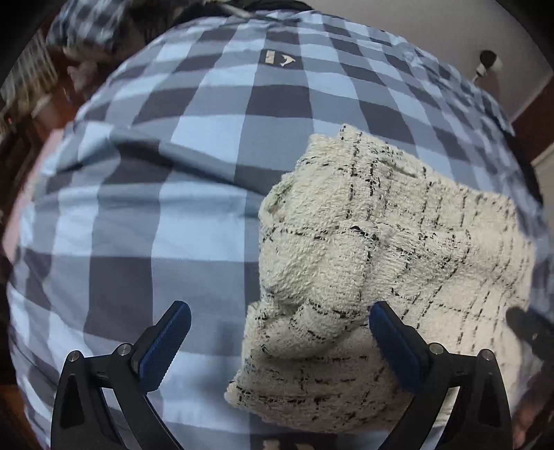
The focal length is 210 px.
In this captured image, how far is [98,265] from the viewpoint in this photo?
0.148 meters

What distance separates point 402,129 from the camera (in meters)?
0.253

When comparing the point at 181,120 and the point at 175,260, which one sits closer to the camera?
the point at 175,260

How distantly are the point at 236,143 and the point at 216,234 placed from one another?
0.101m

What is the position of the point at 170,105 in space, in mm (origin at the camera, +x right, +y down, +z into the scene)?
(-148, -180, 216)

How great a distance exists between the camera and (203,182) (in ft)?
0.598

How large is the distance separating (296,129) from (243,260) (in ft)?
0.520

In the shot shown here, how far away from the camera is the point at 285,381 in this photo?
0.109 m

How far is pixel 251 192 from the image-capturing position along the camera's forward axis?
7.26 inches

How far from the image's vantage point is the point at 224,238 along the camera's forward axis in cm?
17.4

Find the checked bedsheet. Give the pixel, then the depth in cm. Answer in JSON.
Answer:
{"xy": [138, 207], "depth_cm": 17.0}

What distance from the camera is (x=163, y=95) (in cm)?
22.3

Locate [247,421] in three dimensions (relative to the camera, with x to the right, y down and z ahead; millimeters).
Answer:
(-28, 152, 129)

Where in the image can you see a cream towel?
(364, 249)

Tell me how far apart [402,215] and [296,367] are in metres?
0.117

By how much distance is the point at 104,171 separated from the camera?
0.577 ft

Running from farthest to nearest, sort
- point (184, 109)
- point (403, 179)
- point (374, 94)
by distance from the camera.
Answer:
point (374, 94), point (184, 109), point (403, 179)

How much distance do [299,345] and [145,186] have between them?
0.627 ft

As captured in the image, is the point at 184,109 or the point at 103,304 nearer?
the point at 103,304
